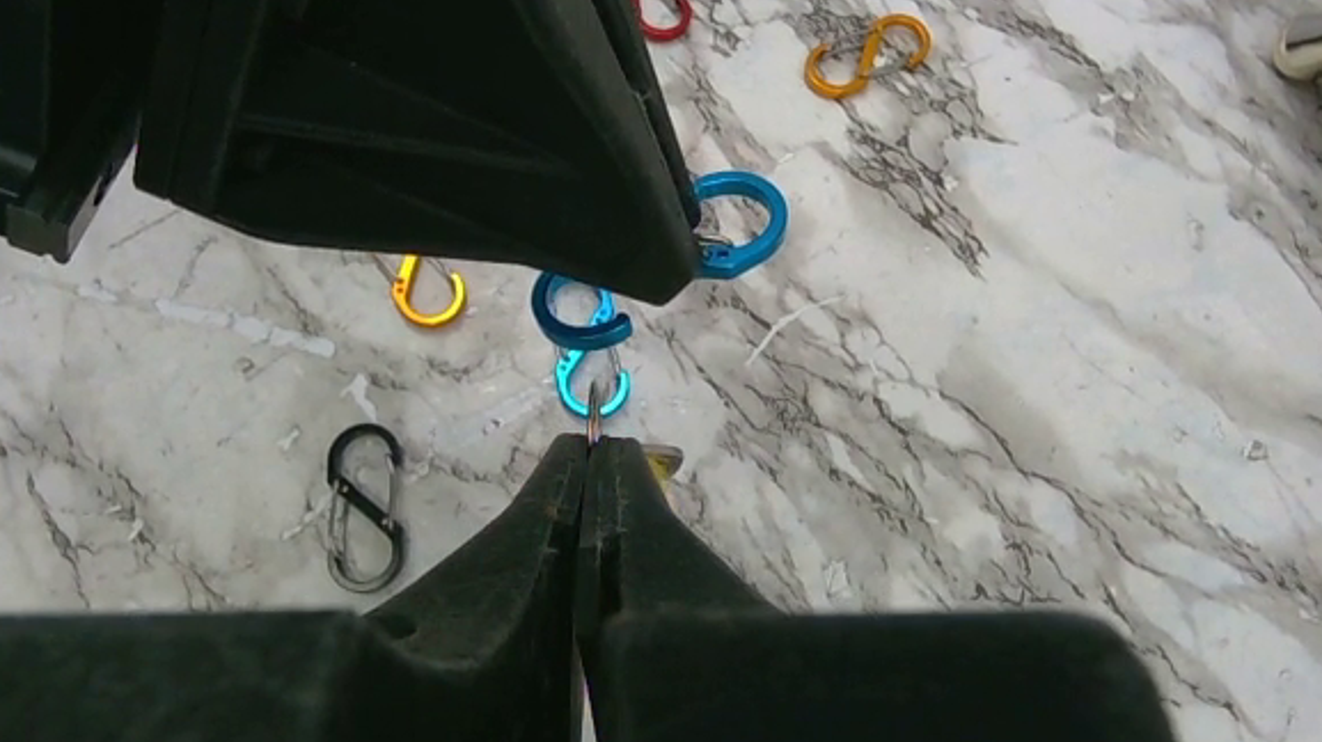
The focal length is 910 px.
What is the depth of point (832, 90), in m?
0.330
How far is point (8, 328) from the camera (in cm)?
29.2
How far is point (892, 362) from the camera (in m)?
0.295
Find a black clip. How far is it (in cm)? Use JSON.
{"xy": [347, 495], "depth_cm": 27.0}
